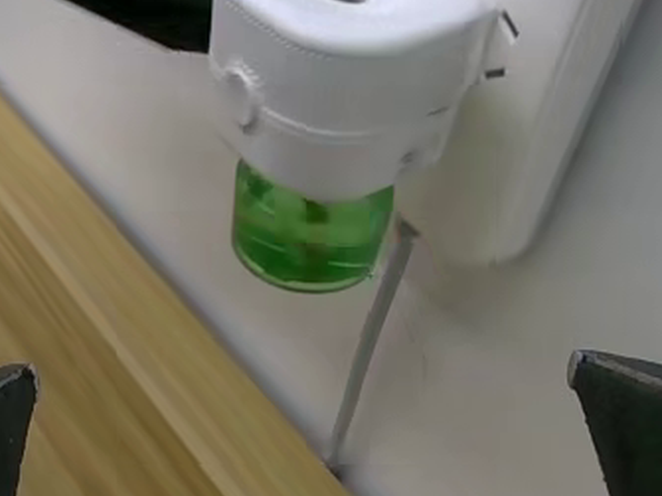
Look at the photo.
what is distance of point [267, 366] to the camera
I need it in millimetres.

approx. 412 millimetres

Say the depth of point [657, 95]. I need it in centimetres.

approx. 21.5 centimetres

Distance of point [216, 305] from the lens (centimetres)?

approx. 43.3 centimetres

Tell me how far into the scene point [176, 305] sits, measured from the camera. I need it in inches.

approx. 17.6 inches

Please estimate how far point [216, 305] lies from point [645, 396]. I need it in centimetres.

approx. 35.8 centimetres

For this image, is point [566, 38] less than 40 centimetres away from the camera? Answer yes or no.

yes

